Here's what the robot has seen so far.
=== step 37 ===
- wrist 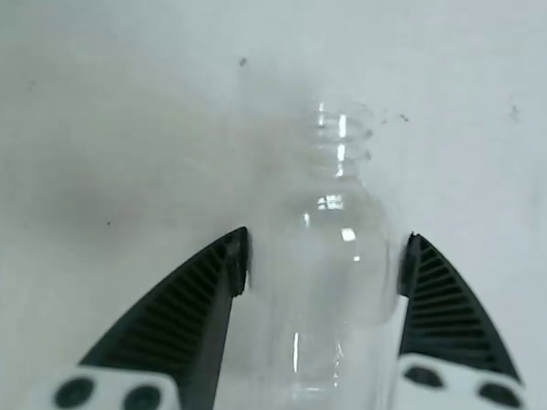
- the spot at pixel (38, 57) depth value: 12.3 cm
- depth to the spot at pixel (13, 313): 15.5 cm
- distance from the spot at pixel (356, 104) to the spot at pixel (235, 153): 4.2 cm
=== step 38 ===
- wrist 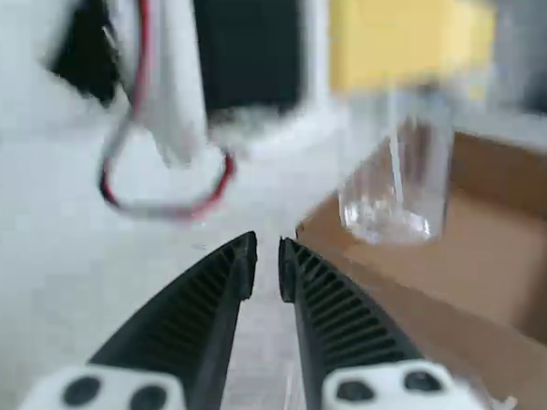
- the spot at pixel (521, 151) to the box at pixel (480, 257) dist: 8.5 cm
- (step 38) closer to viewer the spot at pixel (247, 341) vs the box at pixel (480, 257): the spot at pixel (247, 341)
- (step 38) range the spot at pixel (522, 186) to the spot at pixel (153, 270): 29.4 cm
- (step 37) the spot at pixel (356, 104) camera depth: 12.9 cm
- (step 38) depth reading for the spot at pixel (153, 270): 31.3 cm
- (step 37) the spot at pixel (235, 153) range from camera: 13.5 cm
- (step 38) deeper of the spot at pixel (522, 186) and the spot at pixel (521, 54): the spot at pixel (521, 54)
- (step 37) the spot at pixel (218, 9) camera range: 11.9 cm
